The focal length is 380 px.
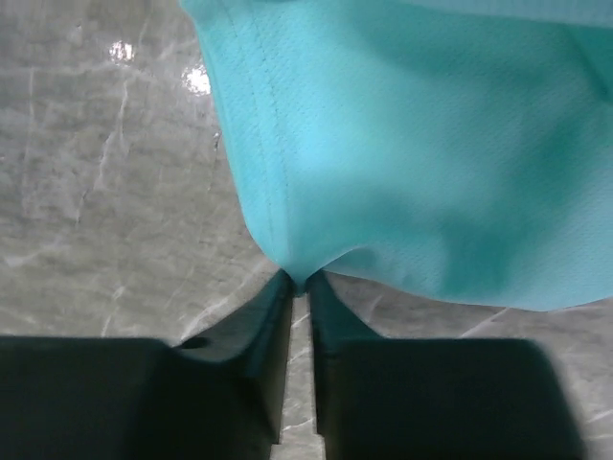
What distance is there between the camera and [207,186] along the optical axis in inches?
5.44

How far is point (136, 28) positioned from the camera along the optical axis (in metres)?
0.114

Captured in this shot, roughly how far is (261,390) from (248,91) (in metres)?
0.084

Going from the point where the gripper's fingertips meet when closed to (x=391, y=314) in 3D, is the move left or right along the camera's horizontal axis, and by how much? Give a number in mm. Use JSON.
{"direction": "right", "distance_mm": 37}

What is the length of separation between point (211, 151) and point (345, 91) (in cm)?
5.1

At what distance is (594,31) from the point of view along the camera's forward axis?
3.64 inches

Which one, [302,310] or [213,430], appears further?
[302,310]

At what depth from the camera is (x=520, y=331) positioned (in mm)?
149

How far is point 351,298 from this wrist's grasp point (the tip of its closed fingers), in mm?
23

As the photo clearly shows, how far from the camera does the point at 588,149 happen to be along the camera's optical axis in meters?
0.101

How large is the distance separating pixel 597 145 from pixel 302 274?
100 mm

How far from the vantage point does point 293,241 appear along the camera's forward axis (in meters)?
0.137

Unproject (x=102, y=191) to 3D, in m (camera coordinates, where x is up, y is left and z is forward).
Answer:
(0.014, 0.083, 0.147)

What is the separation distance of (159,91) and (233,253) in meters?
0.065

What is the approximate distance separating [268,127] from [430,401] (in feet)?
0.334

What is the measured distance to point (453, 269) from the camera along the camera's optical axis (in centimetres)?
12.8

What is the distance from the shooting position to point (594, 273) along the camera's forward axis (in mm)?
115

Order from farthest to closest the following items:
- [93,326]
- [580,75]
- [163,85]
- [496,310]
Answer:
[93,326], [496,310], [163,85], [580,75]

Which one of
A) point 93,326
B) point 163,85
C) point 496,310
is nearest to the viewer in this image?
point 163,85

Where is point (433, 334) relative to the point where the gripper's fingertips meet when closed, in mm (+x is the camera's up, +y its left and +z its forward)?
(-26, -55, 8)

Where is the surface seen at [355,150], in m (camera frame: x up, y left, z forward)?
(0.024, -0.013, 0.117)

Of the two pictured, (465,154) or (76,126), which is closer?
(465,154)

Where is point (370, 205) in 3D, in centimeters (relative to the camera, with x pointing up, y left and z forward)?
(0.7, -1.9, 12.5)

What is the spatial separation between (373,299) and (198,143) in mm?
89

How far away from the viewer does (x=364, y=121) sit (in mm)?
112

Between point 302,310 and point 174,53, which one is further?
point 302,310

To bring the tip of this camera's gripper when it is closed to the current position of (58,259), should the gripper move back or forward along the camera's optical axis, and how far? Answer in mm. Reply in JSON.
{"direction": "forward", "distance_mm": 21}
